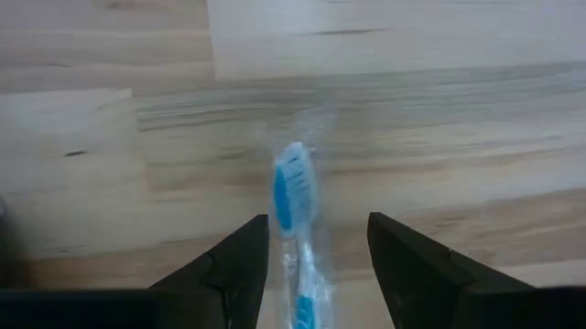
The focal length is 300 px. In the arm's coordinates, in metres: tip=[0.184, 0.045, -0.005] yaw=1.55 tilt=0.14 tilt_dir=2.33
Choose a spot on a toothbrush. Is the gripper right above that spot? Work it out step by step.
Toothbrush: at (296, 183)
Going straight down, the gripper lands at: (317, 208)
Gap right in the image ≈ -0.009 m
Gap up in the image ≈ 0.014 m
Image right, in the arm's axes = (cos(yaw), sin(yaw)) = (cos(1.55), sin(1.55)) = (0.021, 1.000)
Image up, in the arm's axes = (-sin(yaw), cos(yaw)) = (-1.000, 0.021)
Move = gap right × image right + gap up × image up = -0.009 × (0.021, 1.000) + 0.014 × (-1.000, 0.021) = (-0.014, -0.009) m
Goal = tip + move = (0.184, 0.045) + (-0.014, -0.009) = (0.170, 0.036) m
Distance to move = √((-0.014)² + (-0.009)²) = 0.017 m
Lined up (within 0.02 m)? 0.017 < 0.02, so yes
